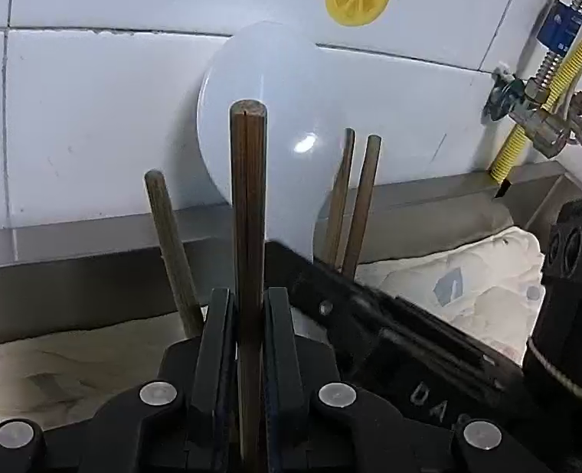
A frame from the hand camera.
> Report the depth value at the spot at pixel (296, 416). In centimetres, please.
8.0 centimetres
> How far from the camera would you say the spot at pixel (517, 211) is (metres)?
0.556 metres
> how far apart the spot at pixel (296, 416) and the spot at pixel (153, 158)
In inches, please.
7.5 inches
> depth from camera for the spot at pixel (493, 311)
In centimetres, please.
46.5 centimetres
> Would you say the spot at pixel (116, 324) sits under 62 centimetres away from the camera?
yes
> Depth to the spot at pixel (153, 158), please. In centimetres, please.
23.8 centimetres
